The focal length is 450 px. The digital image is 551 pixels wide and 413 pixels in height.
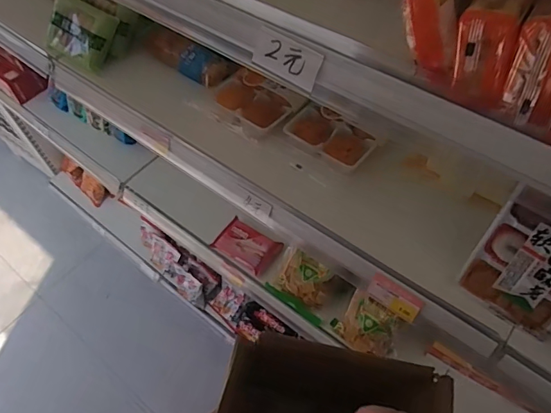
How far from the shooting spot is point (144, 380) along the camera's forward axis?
1.660 m

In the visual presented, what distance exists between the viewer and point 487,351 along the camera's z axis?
540 millimetres

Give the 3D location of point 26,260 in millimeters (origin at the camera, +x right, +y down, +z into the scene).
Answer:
(-1004, 216, 1796)

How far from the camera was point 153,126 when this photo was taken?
0.787 metres

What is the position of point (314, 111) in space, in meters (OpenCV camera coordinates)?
(0.064, -0.153, 0.719)

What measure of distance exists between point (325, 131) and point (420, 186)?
6.61 inches

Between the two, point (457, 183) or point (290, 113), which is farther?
point (290, 113)

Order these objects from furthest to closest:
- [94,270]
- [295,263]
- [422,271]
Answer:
[94,270], [295,263], [422,271]

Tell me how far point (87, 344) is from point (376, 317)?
48.81 inches

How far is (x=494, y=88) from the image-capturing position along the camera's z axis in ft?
1.015

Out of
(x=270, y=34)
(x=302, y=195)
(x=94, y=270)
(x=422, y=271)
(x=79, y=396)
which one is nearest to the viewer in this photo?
(x=270, y=34)

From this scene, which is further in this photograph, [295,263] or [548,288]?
[295,263]

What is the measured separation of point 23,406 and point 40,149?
3.214 feet

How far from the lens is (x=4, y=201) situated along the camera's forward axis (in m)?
1.925

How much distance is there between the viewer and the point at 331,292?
0.980 m

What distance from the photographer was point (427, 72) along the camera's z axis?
1.105 ft

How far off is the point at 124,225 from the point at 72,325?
0.421m

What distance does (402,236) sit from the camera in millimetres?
608

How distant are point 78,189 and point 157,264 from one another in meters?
0.525

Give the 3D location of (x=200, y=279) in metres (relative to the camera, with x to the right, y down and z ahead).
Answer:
(-0.257, 0.250, 1.520)

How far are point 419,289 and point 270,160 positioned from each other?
28.6 centimetres

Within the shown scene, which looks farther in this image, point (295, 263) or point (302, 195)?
point (295, 263)

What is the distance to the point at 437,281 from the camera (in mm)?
566
